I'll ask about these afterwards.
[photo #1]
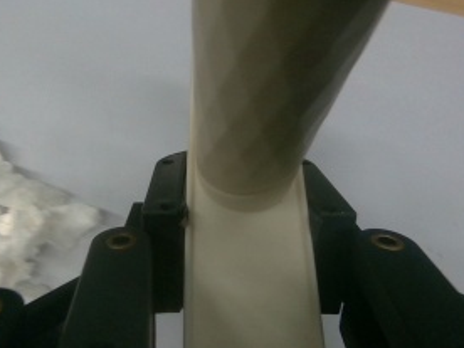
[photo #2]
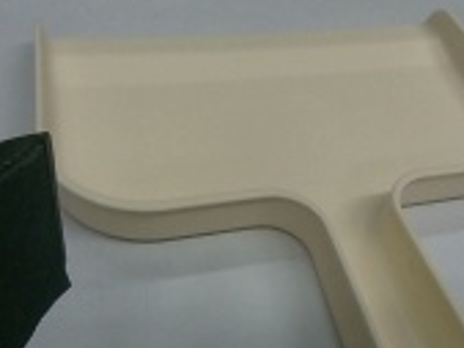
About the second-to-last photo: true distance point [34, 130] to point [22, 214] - 6.8 cm
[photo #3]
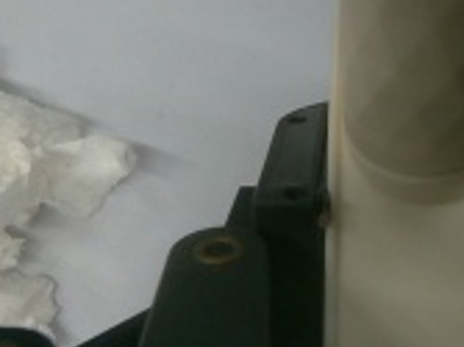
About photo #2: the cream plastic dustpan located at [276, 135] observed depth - 21.6 cm
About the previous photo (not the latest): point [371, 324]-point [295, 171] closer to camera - point [371, 324]
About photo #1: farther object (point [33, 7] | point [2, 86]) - point [33, 7]
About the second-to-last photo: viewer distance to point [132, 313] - 16.8 cm
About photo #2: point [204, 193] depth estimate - 19.6 cm
